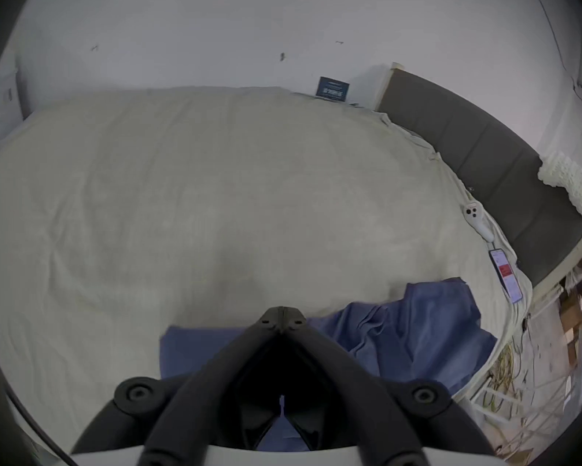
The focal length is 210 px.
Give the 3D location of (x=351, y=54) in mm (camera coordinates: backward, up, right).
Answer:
(-782, 922, 329)

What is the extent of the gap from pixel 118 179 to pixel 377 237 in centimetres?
44.6

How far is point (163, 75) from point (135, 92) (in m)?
0.22

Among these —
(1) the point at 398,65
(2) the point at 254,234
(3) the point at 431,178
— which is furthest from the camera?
(1) the point at 398,65

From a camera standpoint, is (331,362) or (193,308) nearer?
(331,362)

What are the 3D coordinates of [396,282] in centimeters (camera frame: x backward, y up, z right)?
(-27.7, -7.4, 15.5)

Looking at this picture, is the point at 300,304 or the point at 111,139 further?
the point at 111,139

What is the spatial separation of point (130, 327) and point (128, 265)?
0.241ft

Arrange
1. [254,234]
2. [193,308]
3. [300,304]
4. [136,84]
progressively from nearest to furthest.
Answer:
[193,308]
[300,304]
[254,234]
[136,84]

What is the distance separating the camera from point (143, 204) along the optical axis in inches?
9.71

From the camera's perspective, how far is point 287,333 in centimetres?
8.4

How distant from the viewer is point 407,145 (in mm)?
651

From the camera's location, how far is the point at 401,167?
0.51 meters

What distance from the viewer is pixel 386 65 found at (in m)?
0.84

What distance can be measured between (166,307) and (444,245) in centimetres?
48.4

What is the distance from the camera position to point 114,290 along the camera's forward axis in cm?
16.8

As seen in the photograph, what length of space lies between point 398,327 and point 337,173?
31.3 cm

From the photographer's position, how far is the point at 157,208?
250 millimetres

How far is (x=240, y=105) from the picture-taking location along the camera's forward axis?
0.56 m

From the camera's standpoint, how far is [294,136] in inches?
18.81

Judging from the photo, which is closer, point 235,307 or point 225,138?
point 235,307

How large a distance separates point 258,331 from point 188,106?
668mm

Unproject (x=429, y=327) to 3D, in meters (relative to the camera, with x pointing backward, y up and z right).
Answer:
(-0.200, -0.117, 0.167)
